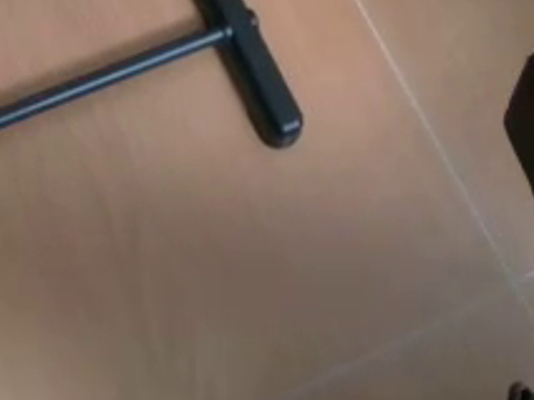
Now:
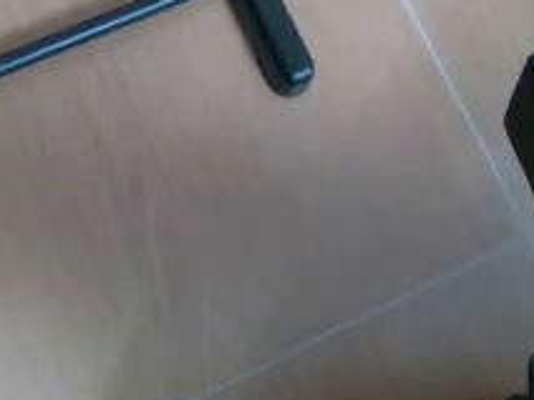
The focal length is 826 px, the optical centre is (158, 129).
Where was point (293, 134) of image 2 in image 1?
[283, 186]
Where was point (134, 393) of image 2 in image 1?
out of view
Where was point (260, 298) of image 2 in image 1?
[253, 343]
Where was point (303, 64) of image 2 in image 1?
[292, 117]
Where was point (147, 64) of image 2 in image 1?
[143, 117]
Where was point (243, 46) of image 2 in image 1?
[235, 101]
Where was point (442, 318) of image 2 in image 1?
[431, 364]
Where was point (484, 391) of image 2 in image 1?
out of view
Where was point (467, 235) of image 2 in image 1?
[453, 282]
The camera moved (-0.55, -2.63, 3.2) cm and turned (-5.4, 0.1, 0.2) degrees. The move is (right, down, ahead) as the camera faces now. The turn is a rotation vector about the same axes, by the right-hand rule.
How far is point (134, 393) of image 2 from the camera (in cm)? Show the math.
In image 1: out of view, so can't triangulate
Depth ≈ 71.6 cm
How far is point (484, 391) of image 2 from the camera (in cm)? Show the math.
In image 1: out of view, so can't triangulate
Depth ≈ 73.1 cm
